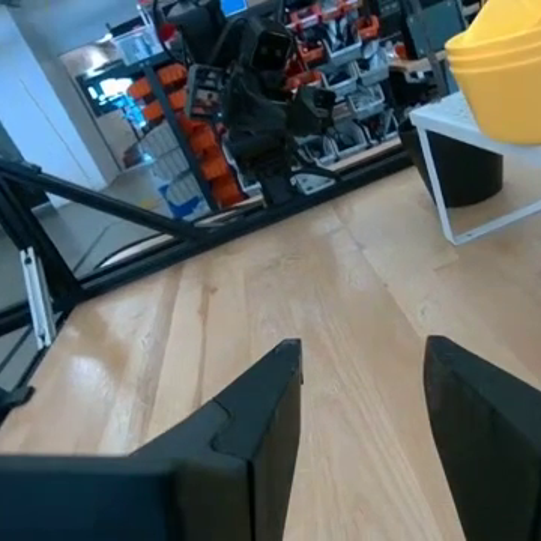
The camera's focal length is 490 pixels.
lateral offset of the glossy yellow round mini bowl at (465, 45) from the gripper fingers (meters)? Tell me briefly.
Something like 0.070 m to the right.
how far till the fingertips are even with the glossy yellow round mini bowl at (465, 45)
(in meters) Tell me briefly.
It's 0.186 m.
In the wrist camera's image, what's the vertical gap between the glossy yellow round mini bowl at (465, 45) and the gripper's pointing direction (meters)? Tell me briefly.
Moving 0.079 m up aligns it.
